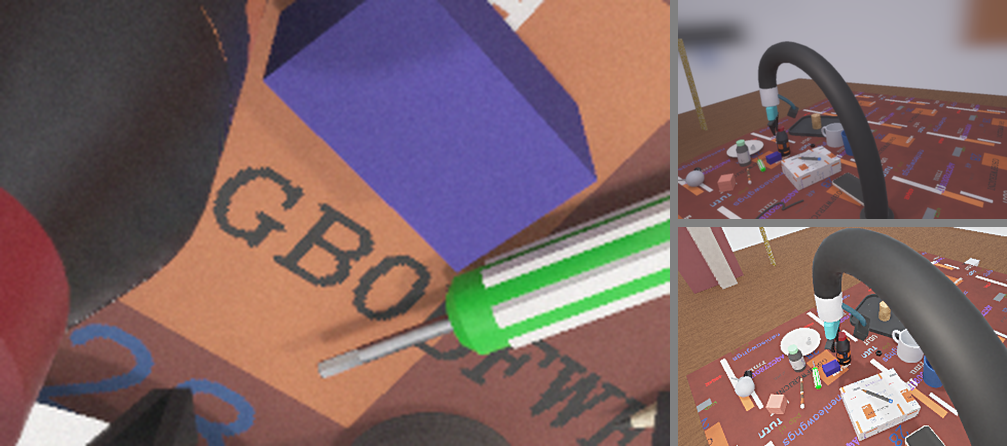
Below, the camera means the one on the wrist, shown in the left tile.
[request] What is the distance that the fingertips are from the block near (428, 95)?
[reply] 3.6 inches
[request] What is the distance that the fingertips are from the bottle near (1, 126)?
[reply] 1.8 inches
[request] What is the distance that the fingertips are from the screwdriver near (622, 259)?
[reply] 4.9 inches
